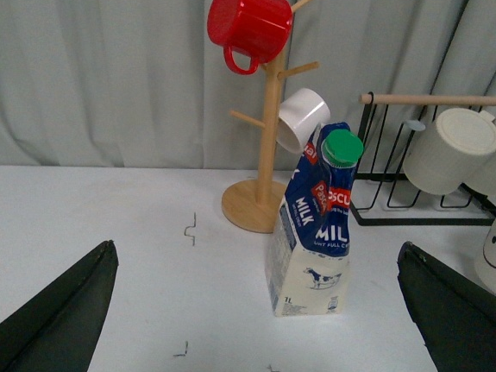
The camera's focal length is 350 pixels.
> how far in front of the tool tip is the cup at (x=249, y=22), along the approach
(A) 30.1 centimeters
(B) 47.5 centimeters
(A) 30.1 centimeters
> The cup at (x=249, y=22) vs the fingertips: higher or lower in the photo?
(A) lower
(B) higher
(B) higher
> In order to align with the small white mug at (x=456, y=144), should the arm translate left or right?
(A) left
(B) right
(B) right
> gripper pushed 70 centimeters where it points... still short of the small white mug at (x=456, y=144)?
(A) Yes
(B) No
(B) No
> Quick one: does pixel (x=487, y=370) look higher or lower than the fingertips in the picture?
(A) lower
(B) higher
(A) lower
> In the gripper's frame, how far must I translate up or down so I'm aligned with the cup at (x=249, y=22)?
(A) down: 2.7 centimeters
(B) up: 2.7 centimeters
(B) up: 2.7 centimeters
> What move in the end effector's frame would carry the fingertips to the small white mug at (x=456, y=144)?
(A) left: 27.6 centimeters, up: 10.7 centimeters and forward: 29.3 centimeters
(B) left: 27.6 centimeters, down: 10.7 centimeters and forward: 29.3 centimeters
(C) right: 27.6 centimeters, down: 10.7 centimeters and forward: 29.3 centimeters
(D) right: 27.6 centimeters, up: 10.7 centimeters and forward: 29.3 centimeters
(C) right: 27.6 centimeters, down: 10.7 centimeters and forward: 29.3 centimeters
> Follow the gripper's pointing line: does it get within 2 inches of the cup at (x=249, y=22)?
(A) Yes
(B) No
(A) Yes
